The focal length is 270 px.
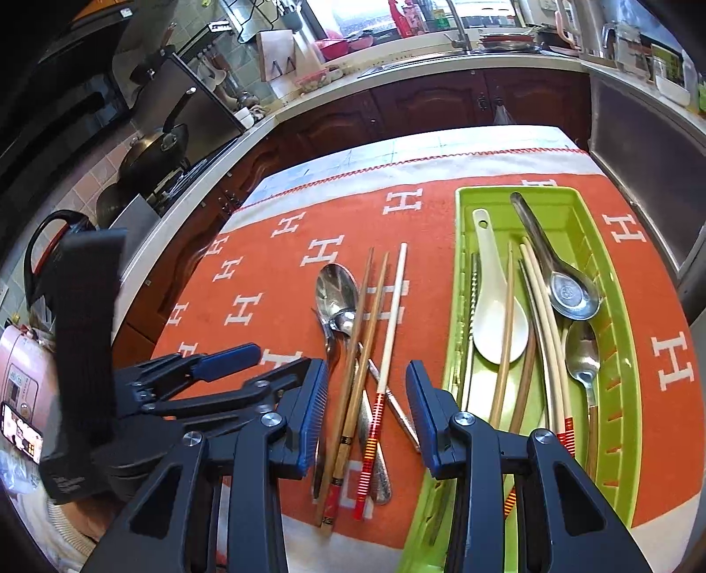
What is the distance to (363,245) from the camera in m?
0.29

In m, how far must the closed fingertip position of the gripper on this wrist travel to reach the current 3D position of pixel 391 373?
0.07

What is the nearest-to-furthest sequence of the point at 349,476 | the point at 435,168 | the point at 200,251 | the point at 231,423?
1. the point at 231,423
2. the point at 349,476
3. the point at 435,168
4. the point at 200,251

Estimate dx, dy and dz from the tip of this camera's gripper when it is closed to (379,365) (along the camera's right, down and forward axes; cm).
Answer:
(1.0, 1.1, 7.3)

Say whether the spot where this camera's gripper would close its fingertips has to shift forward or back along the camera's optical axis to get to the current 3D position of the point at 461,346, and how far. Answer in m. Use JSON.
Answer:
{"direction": "forward", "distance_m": 0.028}

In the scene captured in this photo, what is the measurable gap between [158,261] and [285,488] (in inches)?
19.63

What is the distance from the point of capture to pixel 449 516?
4.65 inches

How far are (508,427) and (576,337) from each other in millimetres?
76

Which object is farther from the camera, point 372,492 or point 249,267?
point 249,267

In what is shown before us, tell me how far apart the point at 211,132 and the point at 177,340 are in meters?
0.84

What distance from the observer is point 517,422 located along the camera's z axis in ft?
0.44

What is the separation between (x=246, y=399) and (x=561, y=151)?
47.0 cm

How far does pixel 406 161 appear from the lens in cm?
36.9

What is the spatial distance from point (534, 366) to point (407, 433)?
0.10 meters

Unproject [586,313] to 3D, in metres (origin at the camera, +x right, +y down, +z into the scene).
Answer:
(0.149, 0.007, 0.136)

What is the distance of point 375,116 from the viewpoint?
28.66 inches

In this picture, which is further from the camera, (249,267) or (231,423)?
(249,267)

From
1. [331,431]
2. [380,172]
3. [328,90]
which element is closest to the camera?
[331,431]

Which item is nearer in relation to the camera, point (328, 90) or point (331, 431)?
point (331, 431)

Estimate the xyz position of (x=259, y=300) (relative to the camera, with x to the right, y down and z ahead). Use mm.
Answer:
(-122, -3, 300)

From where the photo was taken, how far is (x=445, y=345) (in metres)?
0.19

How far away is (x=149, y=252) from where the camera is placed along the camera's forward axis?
398mm

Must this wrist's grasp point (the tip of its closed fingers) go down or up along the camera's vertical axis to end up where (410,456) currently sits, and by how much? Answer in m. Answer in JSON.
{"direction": "down", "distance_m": 0.063}

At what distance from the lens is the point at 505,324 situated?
0.550 ft

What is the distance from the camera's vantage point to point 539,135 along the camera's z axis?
32.4cm

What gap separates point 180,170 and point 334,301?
84.8cm

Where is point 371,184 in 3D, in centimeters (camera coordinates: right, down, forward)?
(1.0, -17.1, 36.1)
